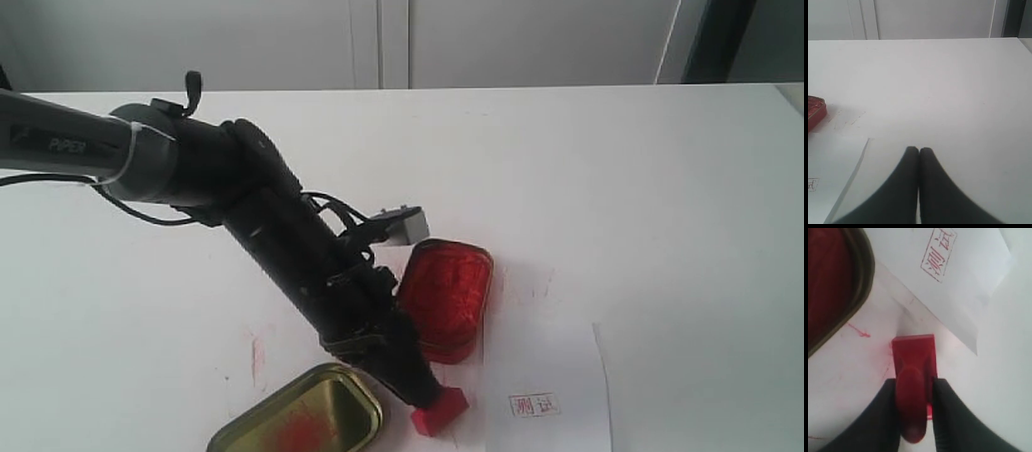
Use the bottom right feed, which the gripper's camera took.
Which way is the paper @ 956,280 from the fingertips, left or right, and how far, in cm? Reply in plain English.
Lining my fingers up with the paper @ 956,280 takes a sideways move of 2.8 centimeters right.
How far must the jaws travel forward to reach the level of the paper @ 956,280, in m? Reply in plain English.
To be level with the paper @ 956,280, the gripper must still advance 0.077 meters.
